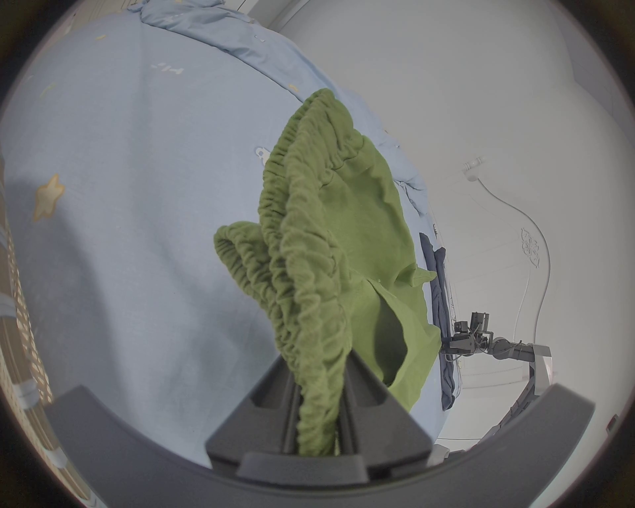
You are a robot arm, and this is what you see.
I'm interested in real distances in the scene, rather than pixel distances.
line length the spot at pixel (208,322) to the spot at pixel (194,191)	105 millimeters
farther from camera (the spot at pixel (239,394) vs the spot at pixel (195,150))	The spot at pixel (195,150)
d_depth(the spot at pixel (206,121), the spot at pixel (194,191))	21 millimeters
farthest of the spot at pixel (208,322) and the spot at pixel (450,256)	The spot at pixel (450,256)
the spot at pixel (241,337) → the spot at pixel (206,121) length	225 millimeters
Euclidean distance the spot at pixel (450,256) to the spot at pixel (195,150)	1232 millimeters
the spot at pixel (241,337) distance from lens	114 millimeters
